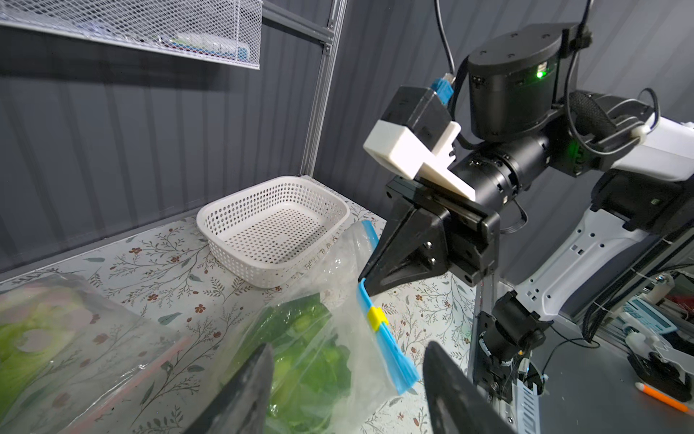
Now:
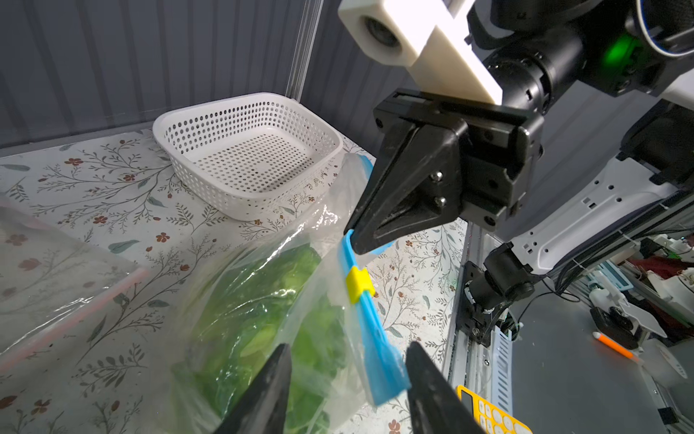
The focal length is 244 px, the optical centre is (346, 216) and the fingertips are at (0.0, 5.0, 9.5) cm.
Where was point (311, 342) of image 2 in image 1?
[321, 374]
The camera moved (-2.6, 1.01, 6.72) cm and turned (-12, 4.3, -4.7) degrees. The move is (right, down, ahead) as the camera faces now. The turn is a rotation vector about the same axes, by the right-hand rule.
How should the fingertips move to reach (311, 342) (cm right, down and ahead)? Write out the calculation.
Same point in image 1: (321, 374)
Lens distortion: small, but non-square pixels can throw off triangulation
Depth ≈ 10.6 cm
Right of the camera ≈ -1.5 cm
Down from the camera ≈ 5.1 cm
Offset = (right, down, depth) - fingertips = (-1.5, 5.1, 10.6) - (0.0, 5.0, 9.5) = (-1.5, 0.1, 1.1) cm
Between the fingers? maybe
